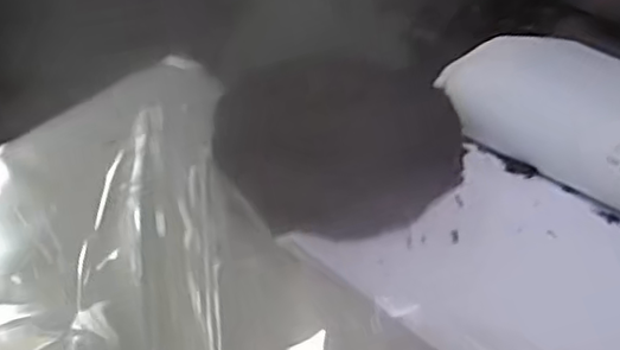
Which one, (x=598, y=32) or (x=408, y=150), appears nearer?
(x=408, y=150)

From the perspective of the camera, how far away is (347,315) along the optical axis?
1.920ft

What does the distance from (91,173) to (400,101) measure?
0.279 m

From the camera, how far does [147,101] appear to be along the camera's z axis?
748 millimetres

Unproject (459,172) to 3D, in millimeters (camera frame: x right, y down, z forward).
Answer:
(127, -2, 668)

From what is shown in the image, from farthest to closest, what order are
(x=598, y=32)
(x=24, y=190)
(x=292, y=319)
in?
(x=598, y=32) → (x=24, y=190) → (x=292, y=319)

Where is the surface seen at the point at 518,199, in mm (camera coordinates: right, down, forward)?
(179, 21, 671)

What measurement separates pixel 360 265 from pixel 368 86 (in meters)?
0.179

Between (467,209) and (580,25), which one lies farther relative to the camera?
(580,25)

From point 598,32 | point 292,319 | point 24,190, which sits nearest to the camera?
point 292,319

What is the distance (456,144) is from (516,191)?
0.073 metres

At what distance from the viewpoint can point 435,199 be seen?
2.133 feet

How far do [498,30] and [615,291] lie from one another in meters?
0.357

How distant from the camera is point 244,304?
64.4 centimetres

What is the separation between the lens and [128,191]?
2.161ft

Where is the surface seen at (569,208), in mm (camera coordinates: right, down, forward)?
(223, 28, 668)

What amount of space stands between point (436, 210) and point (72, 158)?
32.8 centimetres

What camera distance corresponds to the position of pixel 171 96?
29.55 inches

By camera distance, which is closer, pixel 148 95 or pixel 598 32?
pixel 148 95

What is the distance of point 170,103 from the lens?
2.436ft

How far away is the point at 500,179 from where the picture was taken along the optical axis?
69.1cm

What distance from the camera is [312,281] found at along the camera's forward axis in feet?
1.991

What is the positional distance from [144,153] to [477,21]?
418 millimetres
